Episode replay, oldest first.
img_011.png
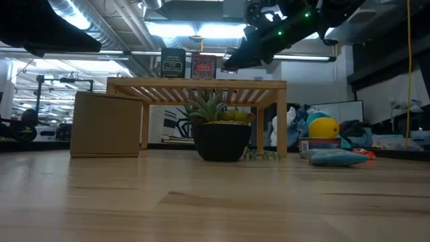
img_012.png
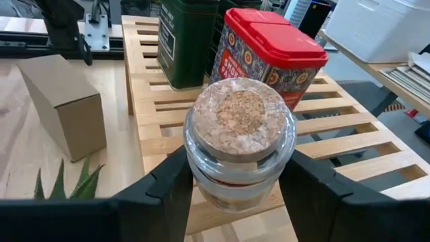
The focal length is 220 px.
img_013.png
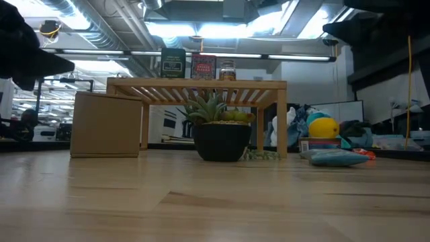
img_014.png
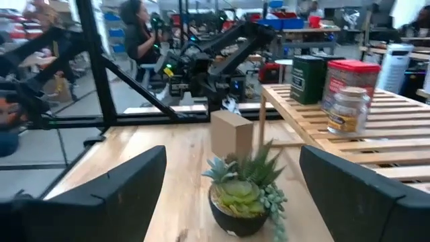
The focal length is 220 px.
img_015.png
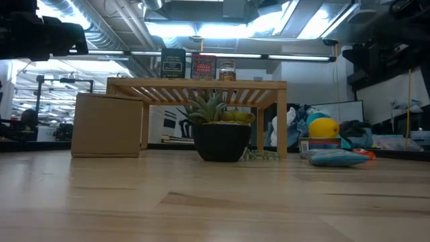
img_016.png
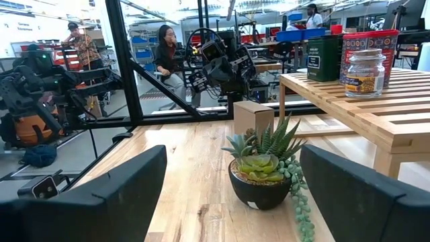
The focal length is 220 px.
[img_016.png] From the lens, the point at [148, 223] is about 8.7 centimeters away.
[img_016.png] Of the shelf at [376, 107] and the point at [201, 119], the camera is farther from the point at [201, 119].
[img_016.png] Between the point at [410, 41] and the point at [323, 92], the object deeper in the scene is the point at [410, 41].
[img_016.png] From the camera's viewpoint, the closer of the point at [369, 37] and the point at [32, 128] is the point at [369, 37].
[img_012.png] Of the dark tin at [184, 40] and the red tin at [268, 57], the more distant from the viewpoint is the dark tin.
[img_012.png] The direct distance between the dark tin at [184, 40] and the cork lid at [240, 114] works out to 11.9 centimeters.
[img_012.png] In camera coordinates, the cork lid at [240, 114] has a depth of 7.2 centimeters.
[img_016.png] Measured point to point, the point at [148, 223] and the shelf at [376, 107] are 27.1 centimeters apart.
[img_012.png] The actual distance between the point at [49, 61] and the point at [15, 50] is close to 22.2 centimeters.
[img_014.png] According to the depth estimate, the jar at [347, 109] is 27.0 centimeters from the camera.
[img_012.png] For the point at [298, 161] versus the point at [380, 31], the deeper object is the point at [380, 31].
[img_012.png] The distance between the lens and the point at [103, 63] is 48.3 centimeters.
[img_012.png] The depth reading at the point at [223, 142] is 6.8 centimeters.
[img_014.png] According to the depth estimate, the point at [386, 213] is 6.0 centimeters from the camera.
